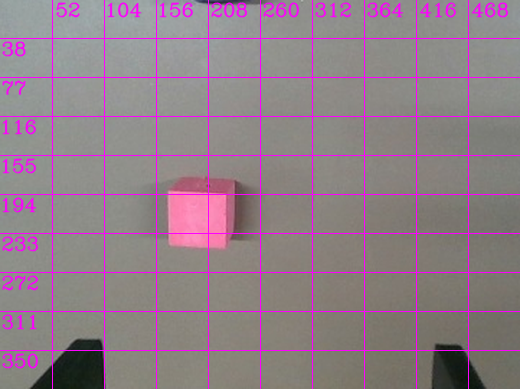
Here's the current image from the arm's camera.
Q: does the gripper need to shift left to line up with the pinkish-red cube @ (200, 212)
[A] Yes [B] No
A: A
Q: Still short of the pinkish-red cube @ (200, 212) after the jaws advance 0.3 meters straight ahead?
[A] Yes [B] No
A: A
